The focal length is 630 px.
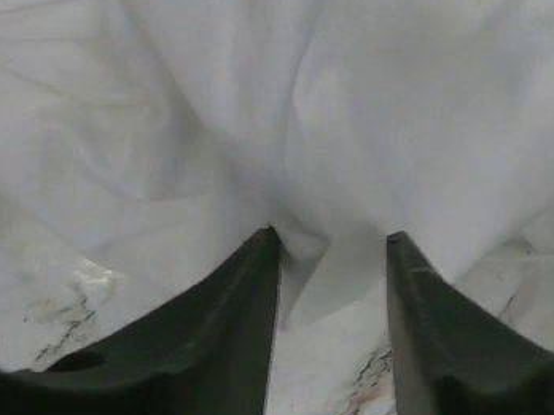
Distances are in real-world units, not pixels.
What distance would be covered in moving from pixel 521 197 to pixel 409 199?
36mm

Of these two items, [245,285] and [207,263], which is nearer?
[245,285]

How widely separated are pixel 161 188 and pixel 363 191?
0.166ft

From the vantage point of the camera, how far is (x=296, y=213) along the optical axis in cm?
15.4

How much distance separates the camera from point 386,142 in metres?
0.162

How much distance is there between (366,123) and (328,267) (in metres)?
0.040

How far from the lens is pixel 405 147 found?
0.544ft

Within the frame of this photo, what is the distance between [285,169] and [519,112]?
0.076 meters

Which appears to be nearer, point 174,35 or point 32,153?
point 174,35

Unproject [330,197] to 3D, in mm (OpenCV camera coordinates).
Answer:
(14, -3, 157)

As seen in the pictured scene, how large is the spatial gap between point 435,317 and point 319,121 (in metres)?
0.073

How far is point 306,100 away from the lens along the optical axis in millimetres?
149

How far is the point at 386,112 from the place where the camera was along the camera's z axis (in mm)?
160

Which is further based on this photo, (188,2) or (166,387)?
(188,2)

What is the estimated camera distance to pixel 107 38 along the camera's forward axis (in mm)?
127

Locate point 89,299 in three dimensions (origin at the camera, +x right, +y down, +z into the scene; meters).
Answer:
(-0.054, 0.027, 0.193)

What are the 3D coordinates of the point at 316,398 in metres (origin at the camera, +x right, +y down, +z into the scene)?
(0.015, 0.068, 0.228)

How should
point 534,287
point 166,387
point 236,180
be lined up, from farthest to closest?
point 534,287 > point 236,180 > point 166,387

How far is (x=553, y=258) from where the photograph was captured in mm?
219

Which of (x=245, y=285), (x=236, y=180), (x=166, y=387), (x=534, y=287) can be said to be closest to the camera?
(x=166, y=387)

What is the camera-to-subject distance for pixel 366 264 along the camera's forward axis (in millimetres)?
170

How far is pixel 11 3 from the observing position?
0.119 m

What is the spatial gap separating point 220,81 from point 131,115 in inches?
1.15
